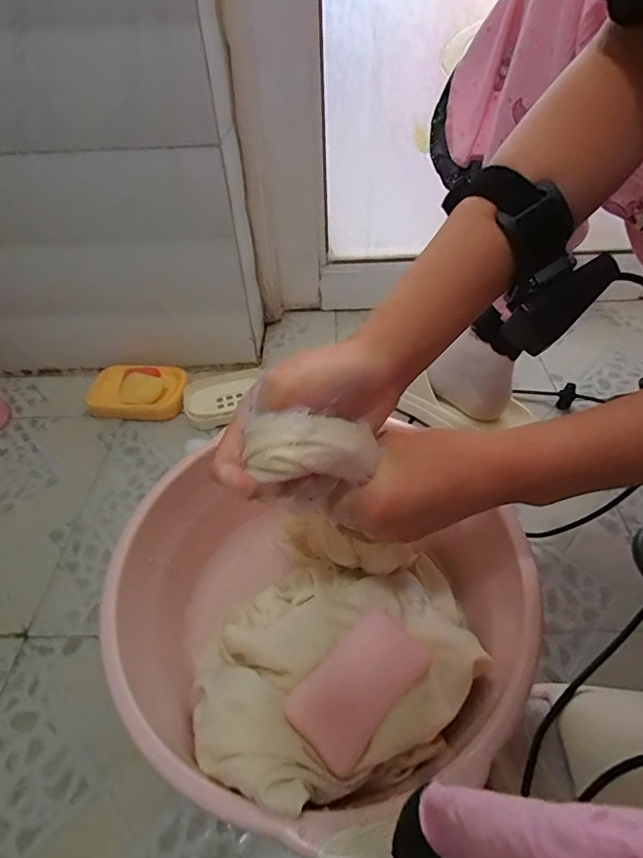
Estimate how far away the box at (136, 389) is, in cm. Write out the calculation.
Opposite edges: (86, 395), (183, 398)
Actual size ≈ 13.7 cm
Apparent size = sqrt((183 - 86)^2 + (398 - 395)^2) = 97 px
Focal length ≈ 460 px
Depth = focal length * actual size / apparent size = 460 * 13.7 / 97 = 65.0 cm
